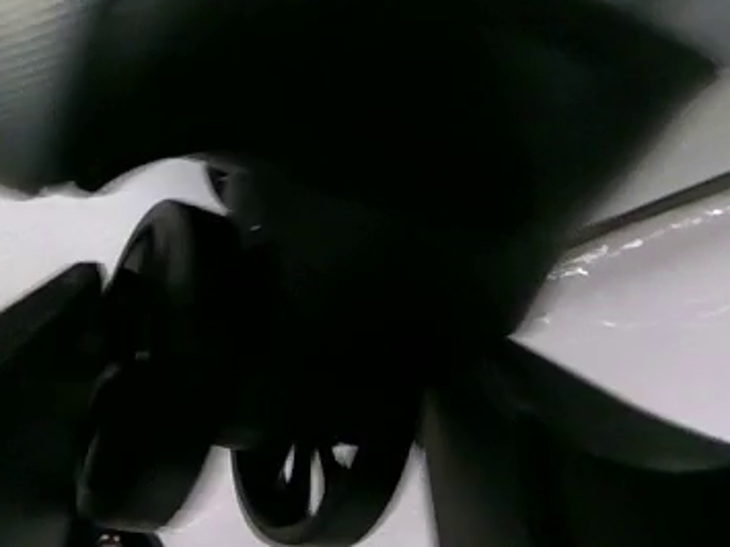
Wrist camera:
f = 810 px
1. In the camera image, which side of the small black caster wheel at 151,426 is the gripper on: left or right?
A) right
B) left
A
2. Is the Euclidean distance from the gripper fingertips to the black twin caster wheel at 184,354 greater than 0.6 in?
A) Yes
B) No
A
